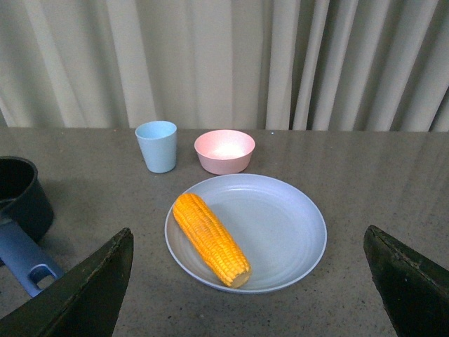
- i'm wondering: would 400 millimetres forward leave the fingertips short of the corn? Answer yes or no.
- no
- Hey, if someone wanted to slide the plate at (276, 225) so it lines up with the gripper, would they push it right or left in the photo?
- left
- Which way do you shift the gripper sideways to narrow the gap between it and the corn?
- left
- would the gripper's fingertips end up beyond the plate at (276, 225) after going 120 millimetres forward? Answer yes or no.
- no
